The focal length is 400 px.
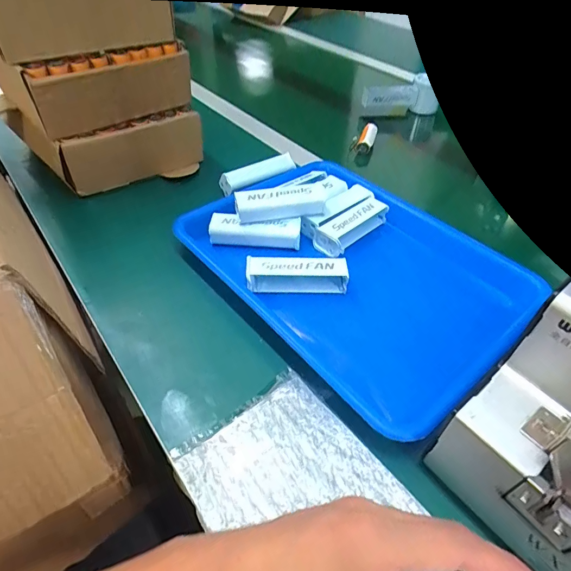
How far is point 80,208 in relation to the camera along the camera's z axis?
0.52m

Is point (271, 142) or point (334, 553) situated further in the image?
point (271, 142)

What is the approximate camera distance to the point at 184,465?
284 mm

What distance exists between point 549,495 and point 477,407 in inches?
2.08

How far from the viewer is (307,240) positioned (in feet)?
1.50

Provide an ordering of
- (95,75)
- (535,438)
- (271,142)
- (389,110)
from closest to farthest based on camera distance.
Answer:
(535,438), (95,75), (271,142), (389,110)

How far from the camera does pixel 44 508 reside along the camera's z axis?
0.979 feet

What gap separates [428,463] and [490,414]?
0.240 feet

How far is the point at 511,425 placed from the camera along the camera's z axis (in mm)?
231

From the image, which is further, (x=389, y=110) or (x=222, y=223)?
(x=389, y=110)

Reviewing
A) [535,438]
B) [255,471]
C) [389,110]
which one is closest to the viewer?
[535,438]

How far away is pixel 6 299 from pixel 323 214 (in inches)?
12.24

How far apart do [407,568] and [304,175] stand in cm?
43.3

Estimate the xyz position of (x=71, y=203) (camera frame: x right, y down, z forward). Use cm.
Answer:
(-27.6, -10.6, 51.2)

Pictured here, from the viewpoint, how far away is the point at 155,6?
54.5cm

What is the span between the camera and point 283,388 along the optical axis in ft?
1.08

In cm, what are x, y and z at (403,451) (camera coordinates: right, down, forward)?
(8.9, 12.4, 29.8)

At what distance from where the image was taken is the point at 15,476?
28.1 centimetres

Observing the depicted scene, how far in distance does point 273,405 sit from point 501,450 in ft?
0.53

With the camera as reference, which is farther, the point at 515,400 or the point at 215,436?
the point at 215,436

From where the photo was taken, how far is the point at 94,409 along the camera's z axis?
16.70 inches

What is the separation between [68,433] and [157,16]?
0.57 meters

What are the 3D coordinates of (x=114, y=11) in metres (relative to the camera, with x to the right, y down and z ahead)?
(-0.183, -0.293, 0.425)
